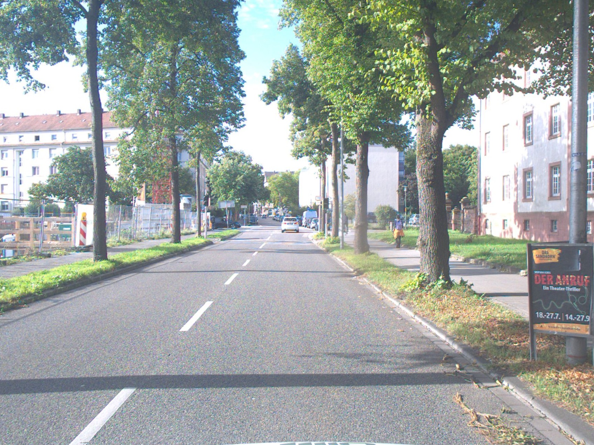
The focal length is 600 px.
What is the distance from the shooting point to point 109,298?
39.1ft

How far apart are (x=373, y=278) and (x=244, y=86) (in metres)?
18.7

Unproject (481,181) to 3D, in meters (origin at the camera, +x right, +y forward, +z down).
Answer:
(14.21, 46.48, -2.99)

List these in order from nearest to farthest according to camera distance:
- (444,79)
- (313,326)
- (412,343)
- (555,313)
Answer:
(555,313)
(412,343)
(313,326)
(444,79)

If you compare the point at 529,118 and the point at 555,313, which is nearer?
the point at 555,313

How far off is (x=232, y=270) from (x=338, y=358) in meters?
11.8

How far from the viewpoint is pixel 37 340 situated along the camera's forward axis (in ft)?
25.4

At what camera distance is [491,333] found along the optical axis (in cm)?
761

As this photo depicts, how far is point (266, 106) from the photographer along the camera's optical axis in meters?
37.8

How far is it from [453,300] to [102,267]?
10403 millimetres

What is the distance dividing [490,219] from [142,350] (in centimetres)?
4073

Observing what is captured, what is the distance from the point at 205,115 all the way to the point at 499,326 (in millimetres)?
23766

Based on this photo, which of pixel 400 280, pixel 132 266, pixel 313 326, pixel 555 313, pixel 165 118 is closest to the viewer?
pixel 555 313

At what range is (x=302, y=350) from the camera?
703 cm

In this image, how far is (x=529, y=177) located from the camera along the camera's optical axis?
38067mm

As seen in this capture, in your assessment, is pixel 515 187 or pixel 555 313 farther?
pixel 515 187

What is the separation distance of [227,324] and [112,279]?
26.8 ft

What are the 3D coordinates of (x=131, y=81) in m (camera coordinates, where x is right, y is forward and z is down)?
(-8.02, 29.19, -6.53)

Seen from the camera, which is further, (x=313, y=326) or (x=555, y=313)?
(x=313, y=326)

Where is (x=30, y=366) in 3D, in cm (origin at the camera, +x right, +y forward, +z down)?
(-280, 635, 144)

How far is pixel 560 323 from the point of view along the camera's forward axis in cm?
618

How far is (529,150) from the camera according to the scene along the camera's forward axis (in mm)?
37580

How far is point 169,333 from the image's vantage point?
796 centimetres
